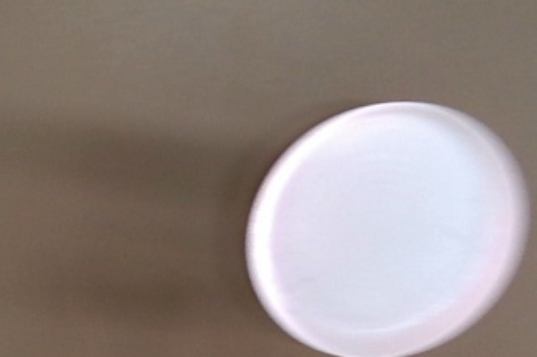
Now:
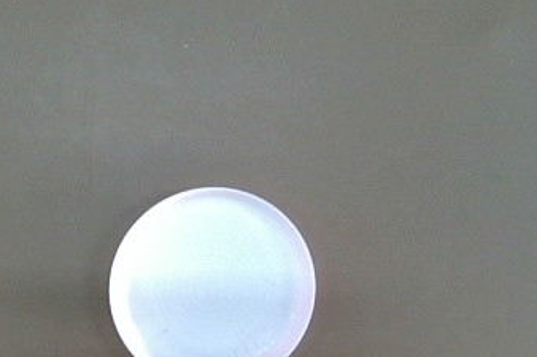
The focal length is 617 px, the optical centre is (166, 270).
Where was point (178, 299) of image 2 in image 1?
[334, 241]
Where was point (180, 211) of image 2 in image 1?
[362, 129]
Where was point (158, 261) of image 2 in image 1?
[317, 190]
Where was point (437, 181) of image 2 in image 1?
out of view
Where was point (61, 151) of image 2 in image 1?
[212, 23]
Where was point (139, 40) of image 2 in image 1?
out of view
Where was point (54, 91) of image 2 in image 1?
out of view
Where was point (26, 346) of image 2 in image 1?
[129, 279]
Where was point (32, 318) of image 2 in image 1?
[142, 244]
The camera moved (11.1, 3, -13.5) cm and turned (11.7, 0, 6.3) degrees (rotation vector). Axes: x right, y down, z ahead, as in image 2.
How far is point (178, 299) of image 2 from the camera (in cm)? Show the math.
Same point in image 1: (334, 241)
Lens distortion: small
With the camera's turn undone = (334, 241) rotated by (-11.7, 0, -6.3) degrees = (338, 349)
Shift in x = 338 − 178 = 160 px
Pixels from centre = 338 − 166 = 172 px
Depth = (focal length × move right − pixels from centre × move ahead) ÷ shift = (617 × 11.1 − 172 × (-13.5)) ÷ 160 = (6848.7 − (-2322)) ÷ 160 = 9170.7 ÷ 160 = 57.3 cm
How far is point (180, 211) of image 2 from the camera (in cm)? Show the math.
Same point in image 1: (362, 129)
Lens distortion: small
With the camera's turn undone = (362, 129) rotated by (-11.7, 0, -6.3) degrees = (347, 237)
Shift in x = 347 − 180 = 167 px
Pixels from centre = 347 − 166 = 181 px
Depth = (focal length × move right − pixels from centre × move ahead) ÷ shift = (617 × 11.1 − 181 × (-13.5)) ÷ 167 = (6848.7 − (-2443.5)) ÷ 167 = 9292.2 ÷ 167 = 55.6 cm
